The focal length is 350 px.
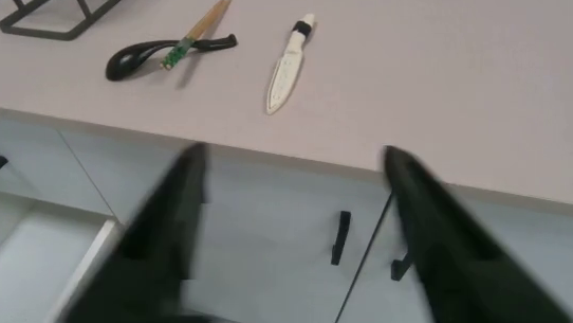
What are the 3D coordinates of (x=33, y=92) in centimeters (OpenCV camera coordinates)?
(-30.8, -8.4, 40.7)

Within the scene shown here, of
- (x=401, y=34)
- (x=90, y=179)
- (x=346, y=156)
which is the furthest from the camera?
(x=401, y=34)

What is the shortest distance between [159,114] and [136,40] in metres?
0.183

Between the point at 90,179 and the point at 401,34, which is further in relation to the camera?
the point at 401,34

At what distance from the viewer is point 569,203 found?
0.357 meters

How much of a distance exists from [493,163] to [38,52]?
60.1 centimetres

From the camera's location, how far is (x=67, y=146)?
16.44 inches

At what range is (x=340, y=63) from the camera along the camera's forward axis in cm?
49.7

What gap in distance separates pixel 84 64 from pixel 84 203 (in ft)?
0.738

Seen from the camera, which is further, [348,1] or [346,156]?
[348,1]

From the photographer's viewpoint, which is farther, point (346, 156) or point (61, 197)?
point (61, 197)

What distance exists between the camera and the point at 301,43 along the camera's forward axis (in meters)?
0.493

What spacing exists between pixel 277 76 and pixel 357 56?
0.469ft

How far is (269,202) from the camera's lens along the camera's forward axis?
0.436 meters

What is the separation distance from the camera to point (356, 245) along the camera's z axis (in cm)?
48.8

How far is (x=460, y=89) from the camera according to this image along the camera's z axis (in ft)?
1.571

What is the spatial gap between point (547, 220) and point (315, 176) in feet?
0.843

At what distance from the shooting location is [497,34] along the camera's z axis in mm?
591

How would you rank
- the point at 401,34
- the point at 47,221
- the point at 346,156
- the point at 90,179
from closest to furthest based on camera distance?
the point at 346,156, the point at 90,179, the point at 401,34, the point at 47,221

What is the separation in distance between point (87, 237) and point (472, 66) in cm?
79.4

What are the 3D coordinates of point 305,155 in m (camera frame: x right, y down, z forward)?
(0.019, -0.006, 0.364)

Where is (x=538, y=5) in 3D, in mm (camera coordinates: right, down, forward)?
(444, -274, 629)

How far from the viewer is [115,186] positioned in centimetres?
47.3
